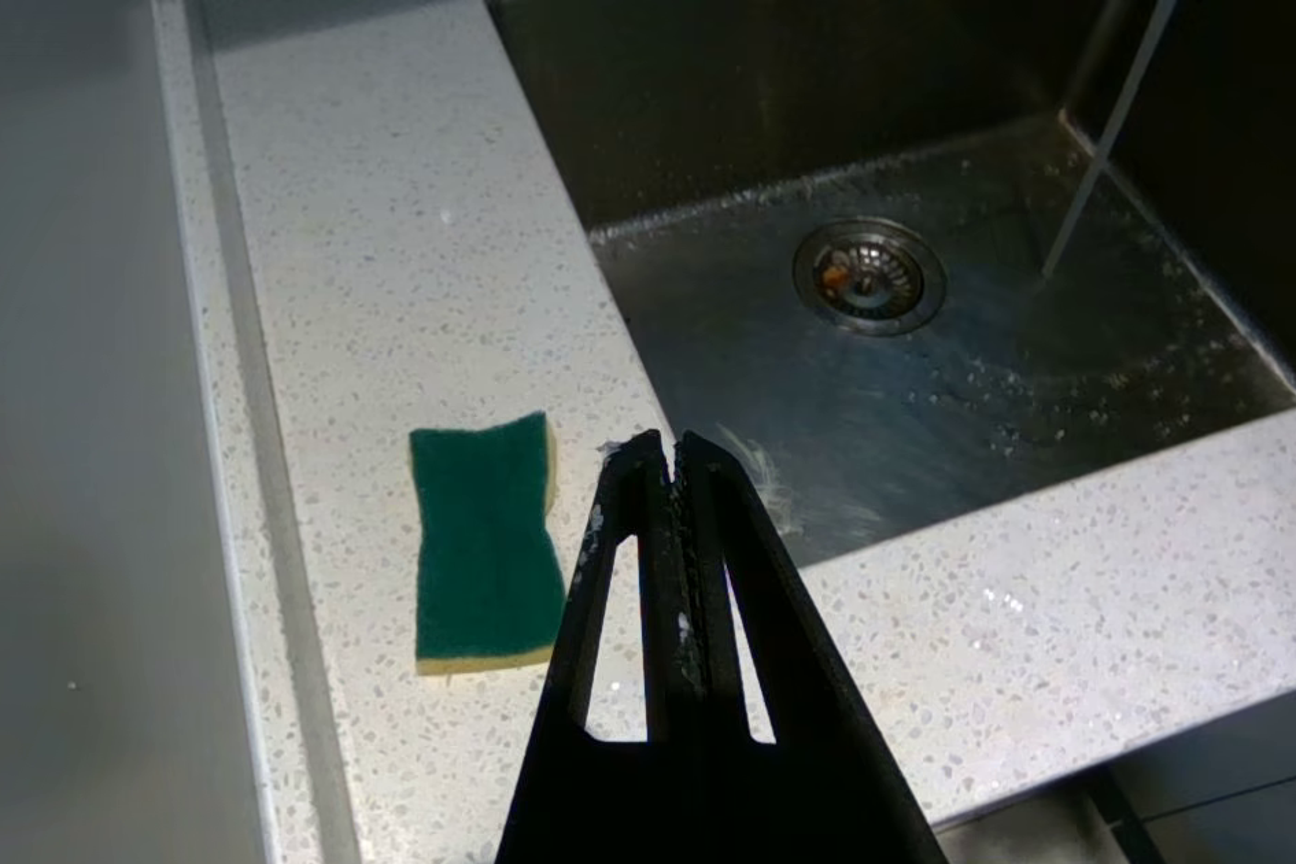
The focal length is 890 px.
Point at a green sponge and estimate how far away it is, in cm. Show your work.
Pixel: (480, 471)
Endpoints: (421, 548), (550, 539)
Size in the image = sqrt((550 - 421)^2 + (548 - 539)^2) = 129 px
Physical size ≈ 5.0 cm
Depth = focal length * physical size / size in the image = 890 * 5.0 / 129 = 34.5 cm
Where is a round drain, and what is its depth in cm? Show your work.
Pixel: (871, 279)
Endpoints: (794, 277), (944, 277)
Size in the image = 944 - 794 = 150 px
Physical size ≈ 11.9 cm
Depth = focal length * physical size / size in the image = 890 * 11.9 / 150 = 70.6 cm
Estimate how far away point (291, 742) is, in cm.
27.0
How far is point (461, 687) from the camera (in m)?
0.321
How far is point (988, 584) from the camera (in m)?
0.339
